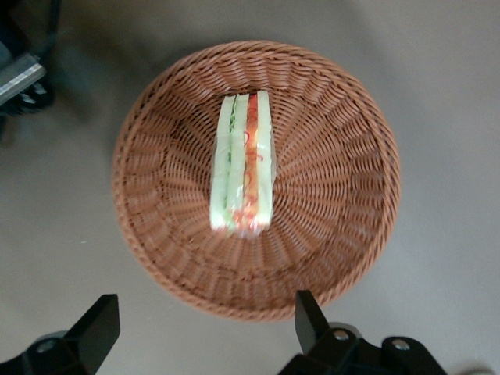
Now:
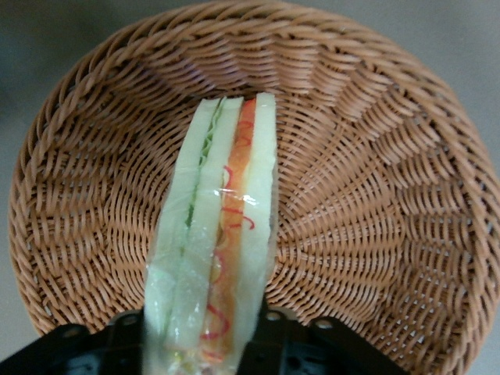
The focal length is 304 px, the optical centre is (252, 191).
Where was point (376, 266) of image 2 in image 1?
[336, 192]
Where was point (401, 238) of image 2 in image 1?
[349, 174]
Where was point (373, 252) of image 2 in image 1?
[333, 184]
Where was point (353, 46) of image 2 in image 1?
[308, 62]
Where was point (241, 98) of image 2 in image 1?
[248, 94]
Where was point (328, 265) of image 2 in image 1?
[306, 193]
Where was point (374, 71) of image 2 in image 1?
[320, 75]
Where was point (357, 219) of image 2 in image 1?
[321, 163]
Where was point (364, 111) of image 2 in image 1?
[319, 97]
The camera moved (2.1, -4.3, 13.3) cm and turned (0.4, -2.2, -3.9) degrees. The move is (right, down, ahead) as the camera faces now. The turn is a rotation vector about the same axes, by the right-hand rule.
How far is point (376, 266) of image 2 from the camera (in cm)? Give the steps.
Match in image 1: (336, 192)
Lens distortion: small
With the camera's turn undone = (336, 192) rotated by (-0.4, 2.2, 3.9) degrees = (348, 200)
Shift in y = 200 - 266 = -66 px
Pixels from centre = 200 - 191 = 9 px
Depth = (focal length * move down - pixels from centre * move ahead) / shift = (304 * (-4.3) - 9 * 13.3) / (-66) = (-1307.2 - 119.7) / (-66) = -1426.9 / (-66) = 21.6 cm
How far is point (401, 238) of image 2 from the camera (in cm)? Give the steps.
Match in image 1: (349, 174)
Lens distortion: small
With the camera's turn undone = (349, 174) rotated by (-0.4, 2.2, 3.9) degrees = (363, 183)
Shift in y = 183 - 238 = -55 px
Pixels from centre = 183 - 191 = -8 px
Depth = (focal length * move down - pixels from centre * move ahead) / shift = (304 * (-4.3) - (-8) * 13.3) / (-55) = (-1307.2 - (-106.4)) / (-55) = -1200.8 / (-55) = 21.8 cm
